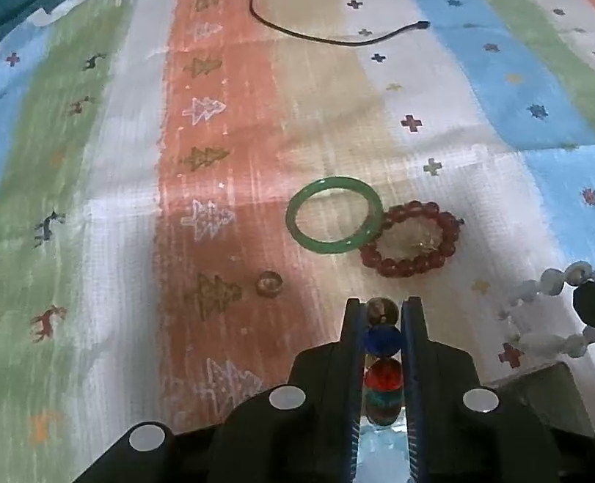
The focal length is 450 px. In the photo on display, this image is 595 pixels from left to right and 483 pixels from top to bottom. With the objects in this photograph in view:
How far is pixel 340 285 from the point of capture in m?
0.32

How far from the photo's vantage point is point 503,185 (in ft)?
1.15

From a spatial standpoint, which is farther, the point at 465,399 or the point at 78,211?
the point at 78,211

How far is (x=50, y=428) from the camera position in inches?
10.09

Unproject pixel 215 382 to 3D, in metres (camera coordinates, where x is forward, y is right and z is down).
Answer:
(0.273, -0.054, 0.089)

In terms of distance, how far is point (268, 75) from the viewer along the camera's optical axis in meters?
0.44

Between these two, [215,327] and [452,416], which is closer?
[452,416]

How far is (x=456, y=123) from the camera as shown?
0.39 m

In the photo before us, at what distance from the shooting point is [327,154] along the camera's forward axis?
37.9 centimetres

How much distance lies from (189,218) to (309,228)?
94mm

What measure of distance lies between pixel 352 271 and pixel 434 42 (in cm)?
31.3

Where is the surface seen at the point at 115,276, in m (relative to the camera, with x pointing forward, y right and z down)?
(0.318, -0.137, 0.028)

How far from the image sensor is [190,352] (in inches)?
11.23

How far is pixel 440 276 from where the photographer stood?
315 millimetres

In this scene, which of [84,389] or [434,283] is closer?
[84,389]

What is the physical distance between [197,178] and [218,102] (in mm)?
96

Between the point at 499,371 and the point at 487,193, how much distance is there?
0.15 metres

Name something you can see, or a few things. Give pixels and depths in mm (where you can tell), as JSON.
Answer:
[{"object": "striped blanket", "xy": [522, 102], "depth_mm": 408}, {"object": "green bangle", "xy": [334, 214]}]
